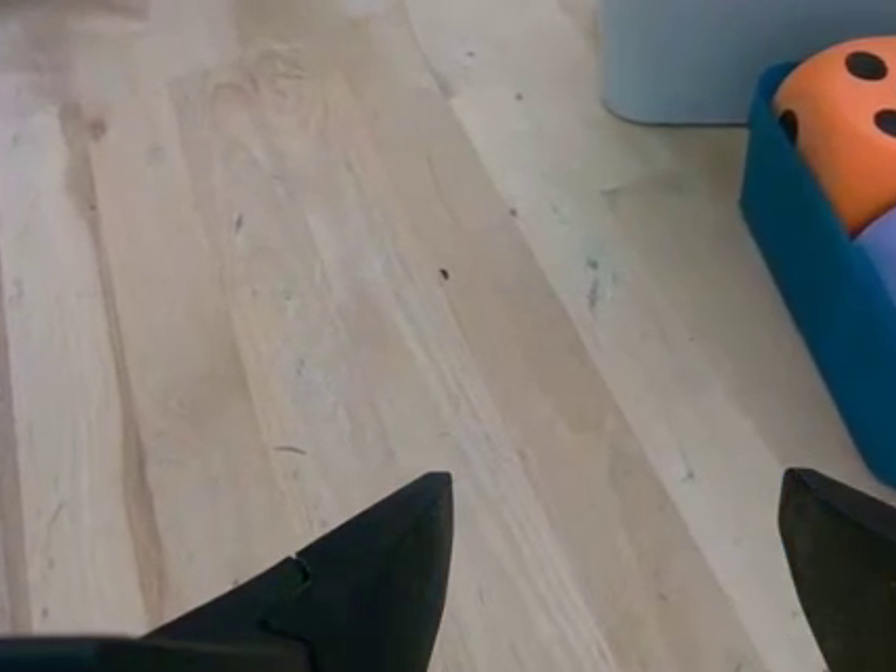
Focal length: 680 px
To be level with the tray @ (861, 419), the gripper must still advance 14.9 centimeters.
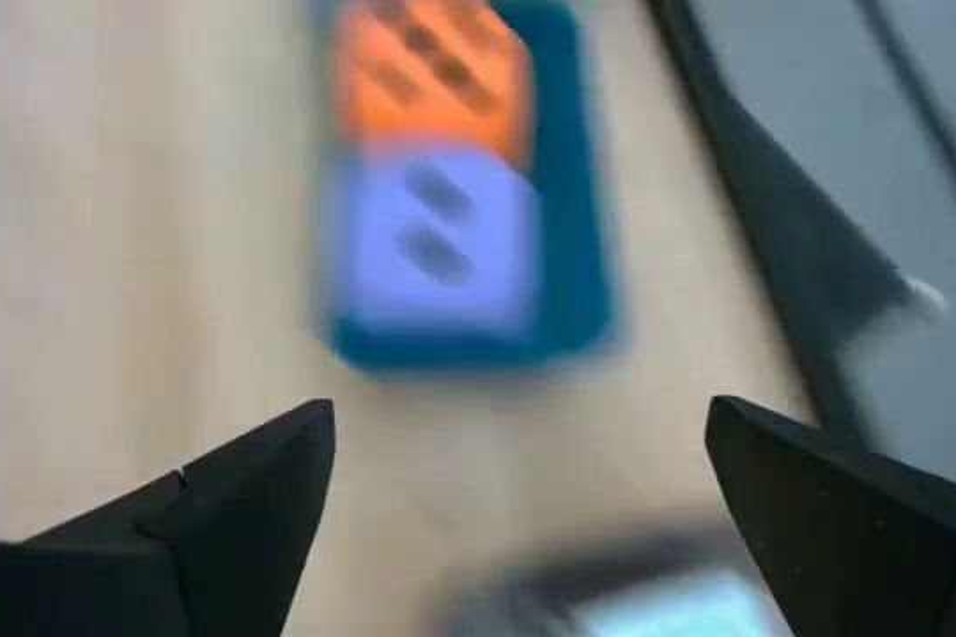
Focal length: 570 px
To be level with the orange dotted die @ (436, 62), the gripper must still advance 18.2 centimeters.
